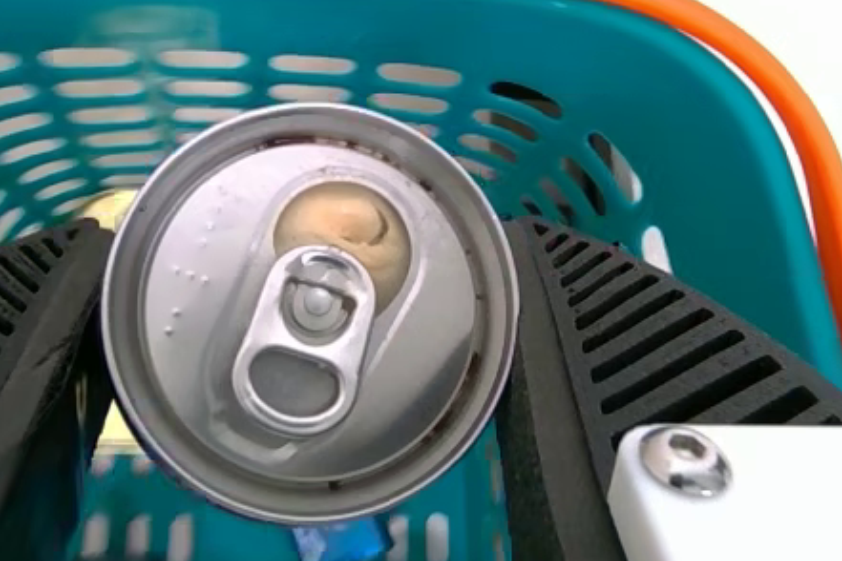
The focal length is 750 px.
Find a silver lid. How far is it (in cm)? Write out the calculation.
Pixel: (197, 336)
Edges: (310, 103), (310, 521)
Span in the image = 521 - 103 = 418 px
Actual span ≈ 5.6 cm
Depth = focal length · actual span / span in the image = 750 · 5.6 / 418 = 10.0 cm
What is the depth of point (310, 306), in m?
0.099
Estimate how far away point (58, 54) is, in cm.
22.4
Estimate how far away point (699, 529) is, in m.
0.062
